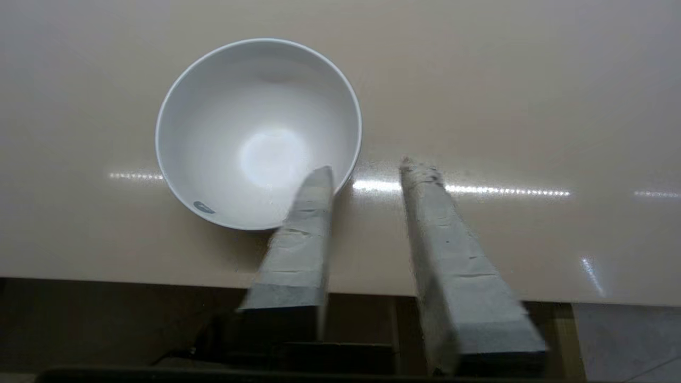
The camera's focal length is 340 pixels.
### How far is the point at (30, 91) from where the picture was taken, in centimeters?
Estimated at 27.4 centimeters.

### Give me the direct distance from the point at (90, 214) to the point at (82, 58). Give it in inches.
They're about 5.4 inches apart.

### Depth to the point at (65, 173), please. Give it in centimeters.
The point at (65, 173) sits about 25.7 centimeters away.

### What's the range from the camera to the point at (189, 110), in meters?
It's roughly 0.214 meters from the lens.

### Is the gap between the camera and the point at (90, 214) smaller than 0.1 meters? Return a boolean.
False

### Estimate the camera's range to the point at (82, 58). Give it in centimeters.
Around 28.2 centimeters.

